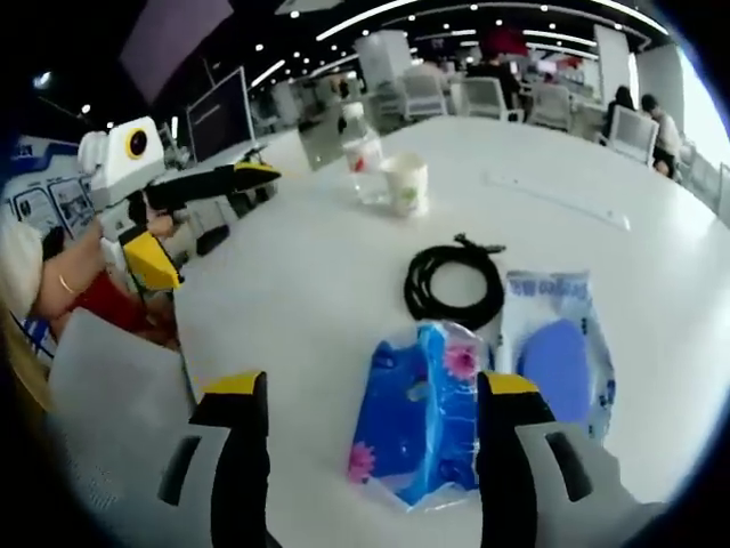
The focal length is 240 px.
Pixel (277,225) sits 0.449 m from the camera.
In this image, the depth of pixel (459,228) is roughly 0.311 m.
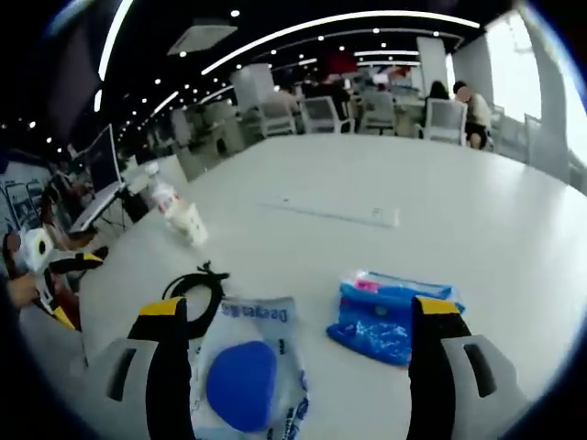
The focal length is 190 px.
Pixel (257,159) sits 0.745 m from the camera.
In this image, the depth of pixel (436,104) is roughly 1.177 m.
